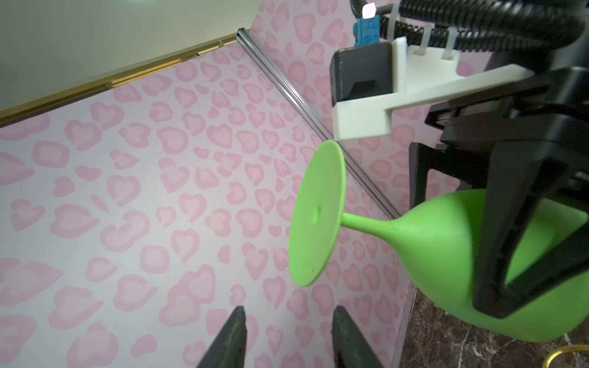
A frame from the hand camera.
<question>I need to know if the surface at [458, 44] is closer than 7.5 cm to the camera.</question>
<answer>nope</answer>
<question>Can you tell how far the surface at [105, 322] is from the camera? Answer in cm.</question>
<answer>The depth is 35.8 cm.</answer>
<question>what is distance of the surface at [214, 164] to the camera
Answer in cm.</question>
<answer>It's roughly 57.0 cm from the lens.</answer>
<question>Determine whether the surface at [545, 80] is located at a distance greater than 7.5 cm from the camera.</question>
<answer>yep</answer>
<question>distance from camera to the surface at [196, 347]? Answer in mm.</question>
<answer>About 406 mm from the camera.</answer>
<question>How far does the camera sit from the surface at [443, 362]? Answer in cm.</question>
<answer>About 49.9 cm.</answer>
